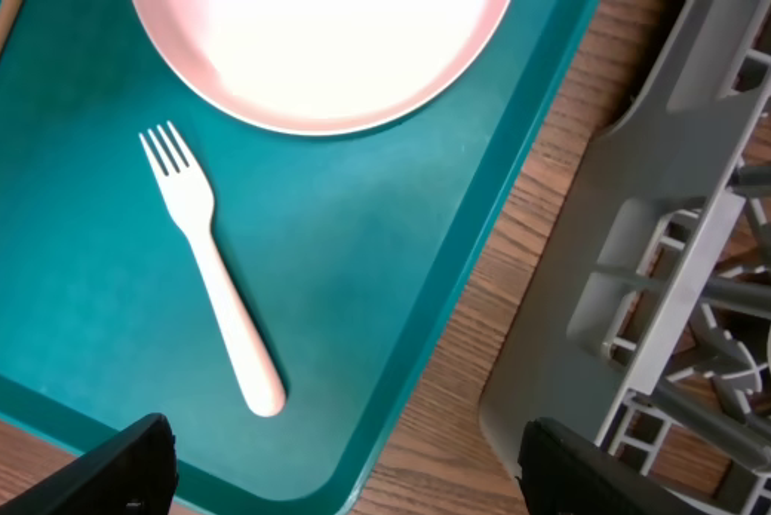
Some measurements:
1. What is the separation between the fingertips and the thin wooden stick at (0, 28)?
Distance is 28.7cm.
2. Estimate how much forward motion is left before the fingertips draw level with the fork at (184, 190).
Close to 16.9cm.
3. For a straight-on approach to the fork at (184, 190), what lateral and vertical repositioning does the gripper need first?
Go 8.5cm left and 0.3cm up.
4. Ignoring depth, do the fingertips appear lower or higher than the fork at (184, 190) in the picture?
The fingertips are lower in the picture.
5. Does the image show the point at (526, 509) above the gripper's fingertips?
No.
